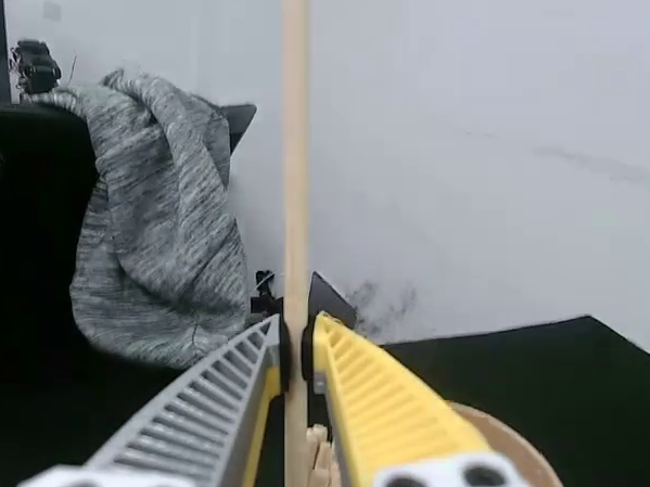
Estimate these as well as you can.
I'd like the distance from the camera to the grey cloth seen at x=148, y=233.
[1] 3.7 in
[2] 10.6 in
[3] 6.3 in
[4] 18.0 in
4
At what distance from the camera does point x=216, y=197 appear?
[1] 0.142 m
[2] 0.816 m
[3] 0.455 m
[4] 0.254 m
3
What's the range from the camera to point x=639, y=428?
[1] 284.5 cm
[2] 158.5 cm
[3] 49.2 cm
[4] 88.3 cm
3
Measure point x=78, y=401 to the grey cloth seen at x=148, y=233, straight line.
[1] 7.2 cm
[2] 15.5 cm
2
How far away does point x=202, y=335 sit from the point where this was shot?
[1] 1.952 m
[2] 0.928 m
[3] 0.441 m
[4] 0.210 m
3
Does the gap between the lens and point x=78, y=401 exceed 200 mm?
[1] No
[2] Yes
2
